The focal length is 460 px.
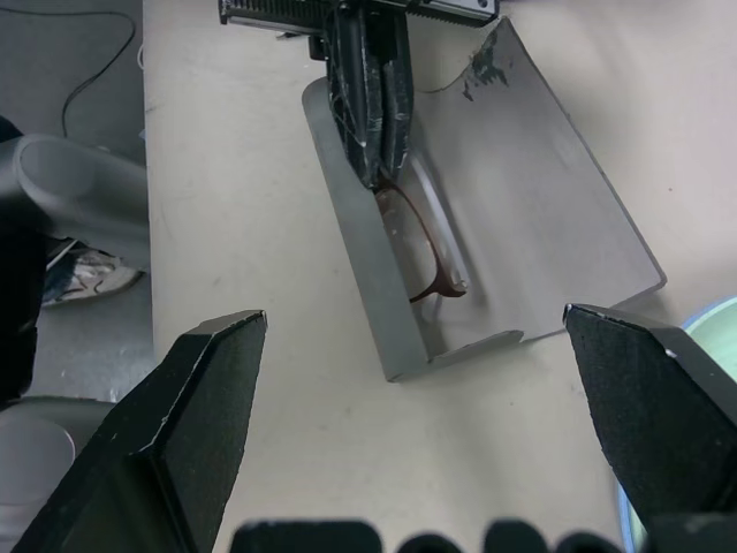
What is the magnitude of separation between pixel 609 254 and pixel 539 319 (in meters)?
0.042

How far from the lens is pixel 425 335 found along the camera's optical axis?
20.2 centimetres

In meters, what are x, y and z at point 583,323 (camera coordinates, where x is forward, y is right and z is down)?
(0.095, 0.047, 0.009)

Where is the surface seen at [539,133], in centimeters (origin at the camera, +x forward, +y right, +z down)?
(21.9, 8.7, -7.1)

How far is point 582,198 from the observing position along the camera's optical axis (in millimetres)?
207

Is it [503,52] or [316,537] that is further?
[503,52]

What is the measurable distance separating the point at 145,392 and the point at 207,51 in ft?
0.884

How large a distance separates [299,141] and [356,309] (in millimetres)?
102

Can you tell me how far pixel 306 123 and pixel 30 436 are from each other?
10.93 inches

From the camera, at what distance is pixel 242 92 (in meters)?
0.263

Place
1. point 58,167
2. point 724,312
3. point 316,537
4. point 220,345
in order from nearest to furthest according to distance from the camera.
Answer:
1. point 316,537
2. point 220,345
3. point 724,312
4. point 58,167

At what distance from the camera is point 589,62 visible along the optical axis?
266 millimetres

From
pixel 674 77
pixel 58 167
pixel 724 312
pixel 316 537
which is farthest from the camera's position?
pixel 58 167

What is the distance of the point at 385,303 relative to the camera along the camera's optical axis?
0.196 meters

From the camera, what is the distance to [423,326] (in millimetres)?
203

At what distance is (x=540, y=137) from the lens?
0.218m

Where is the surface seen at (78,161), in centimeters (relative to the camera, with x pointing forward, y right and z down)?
(38.6, -24.2, -10.0)

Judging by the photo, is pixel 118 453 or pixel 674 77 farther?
pixel 674 77

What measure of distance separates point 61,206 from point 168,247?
0.213 metres

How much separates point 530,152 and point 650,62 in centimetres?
12.6

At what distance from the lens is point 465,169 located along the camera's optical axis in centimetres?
23.0

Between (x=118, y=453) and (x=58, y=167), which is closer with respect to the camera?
(x=118, y=453)

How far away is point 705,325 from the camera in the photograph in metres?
0.191
